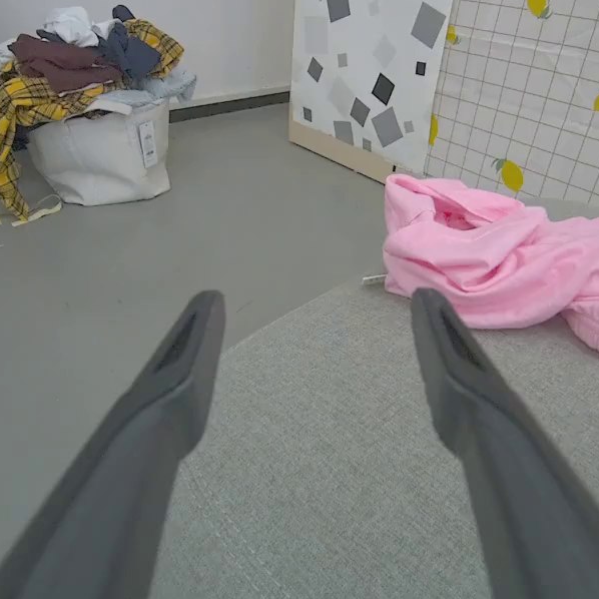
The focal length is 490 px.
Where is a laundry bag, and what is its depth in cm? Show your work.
Location: (97, 156)
Edge pixels: (41, 172), (166, 147)
Span in pixels = √((166 − 41)² + (172 − 147)²) = 127 px
True span ≈ 32.6 cm
Depth = focal length × true span ÷ span in pixels = 490 × 32.6 ÷ 127 = 125.8 cm
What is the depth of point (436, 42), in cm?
114.6
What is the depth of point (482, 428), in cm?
8.6
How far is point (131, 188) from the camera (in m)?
1.325
